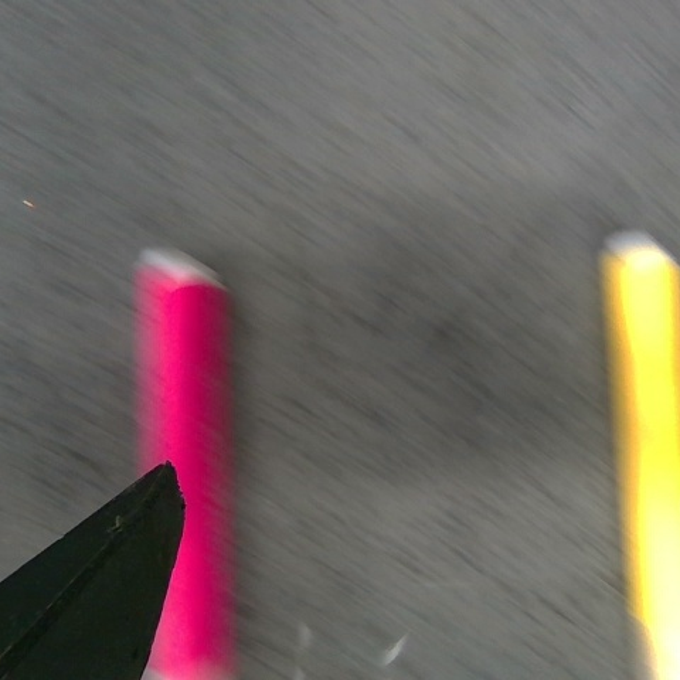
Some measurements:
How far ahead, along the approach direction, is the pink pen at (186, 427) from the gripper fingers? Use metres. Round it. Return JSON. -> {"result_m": 0.13}
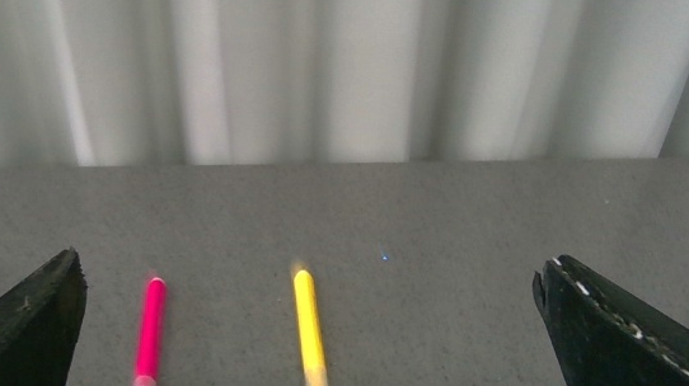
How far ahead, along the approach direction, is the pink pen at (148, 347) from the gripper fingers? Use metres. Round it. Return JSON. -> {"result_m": 0.29}
